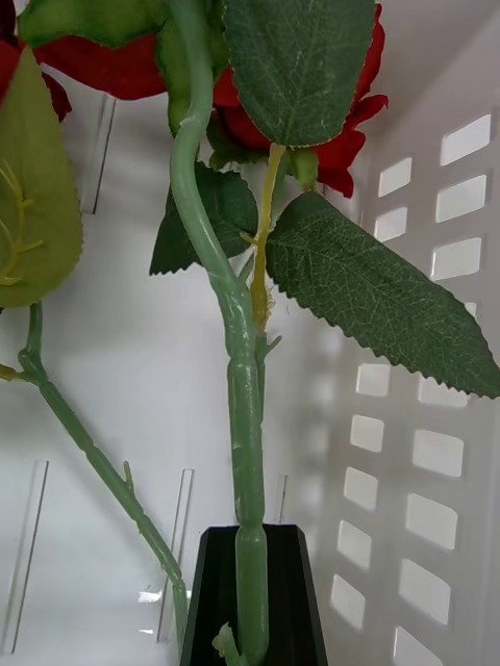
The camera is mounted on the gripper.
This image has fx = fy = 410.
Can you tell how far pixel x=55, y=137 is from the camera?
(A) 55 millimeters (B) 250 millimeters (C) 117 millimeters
(C)
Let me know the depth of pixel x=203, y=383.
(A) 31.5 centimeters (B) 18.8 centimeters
(B)
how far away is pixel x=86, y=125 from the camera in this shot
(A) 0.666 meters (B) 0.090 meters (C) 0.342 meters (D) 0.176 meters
(D)
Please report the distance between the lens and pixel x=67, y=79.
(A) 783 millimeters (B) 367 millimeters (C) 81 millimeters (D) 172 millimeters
(D)
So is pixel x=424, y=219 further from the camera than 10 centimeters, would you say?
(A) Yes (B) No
(A)
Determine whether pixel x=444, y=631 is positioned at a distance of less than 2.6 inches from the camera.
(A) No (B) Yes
(A)
